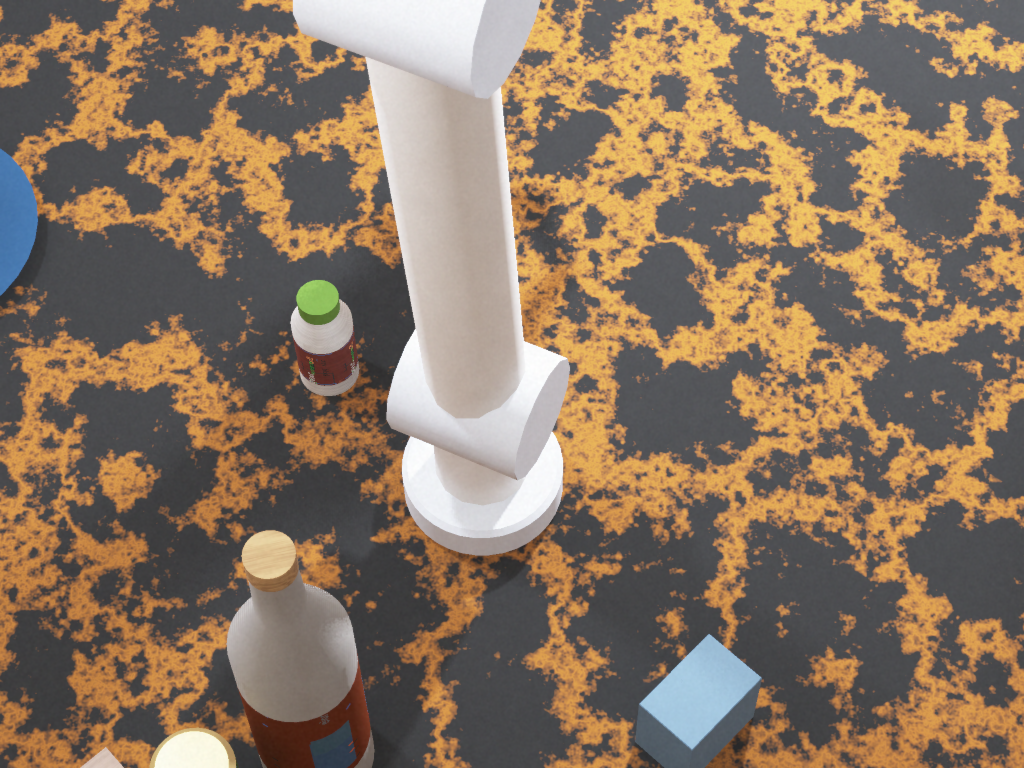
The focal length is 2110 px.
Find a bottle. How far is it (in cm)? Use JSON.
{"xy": [324, 339], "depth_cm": 151.0}
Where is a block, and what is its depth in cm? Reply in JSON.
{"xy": [697, 707], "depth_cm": 136.9}
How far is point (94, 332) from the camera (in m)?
1.60
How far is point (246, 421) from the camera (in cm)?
156.1
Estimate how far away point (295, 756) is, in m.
1.33
